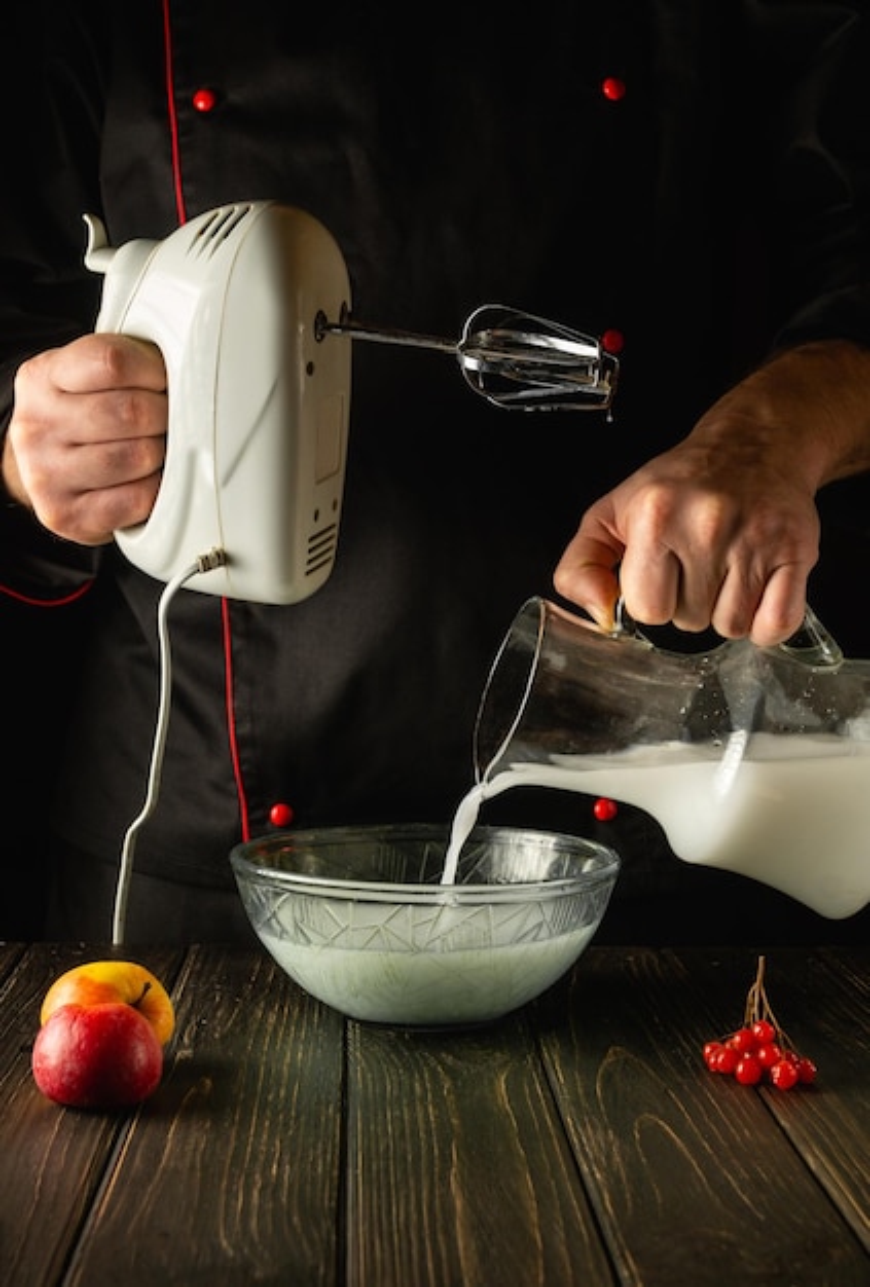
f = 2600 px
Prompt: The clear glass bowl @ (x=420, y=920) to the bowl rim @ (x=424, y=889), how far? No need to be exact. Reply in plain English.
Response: The estimated distance from the bowl rim @ (x=424, y=889) to the clear glass bowl @ (x=420, y=920) is 2 centimeters.

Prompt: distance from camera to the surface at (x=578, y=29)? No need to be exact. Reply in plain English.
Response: The estimated depth of the surface at (x=578, y=29) from the camera is 146 centimeters.

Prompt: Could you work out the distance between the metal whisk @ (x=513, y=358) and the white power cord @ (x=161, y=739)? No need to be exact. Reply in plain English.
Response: The distance from the metal whisk @ (x=513, y=358) to the white power cord @ (x=161, y=739) is 27 centimeters.

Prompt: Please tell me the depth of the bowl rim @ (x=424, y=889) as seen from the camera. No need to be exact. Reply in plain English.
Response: As far as I can tell, the bowl rim @ (x=424, y=889) is 119 centimeters from the camera.

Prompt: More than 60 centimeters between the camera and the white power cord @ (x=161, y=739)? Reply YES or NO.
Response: YES

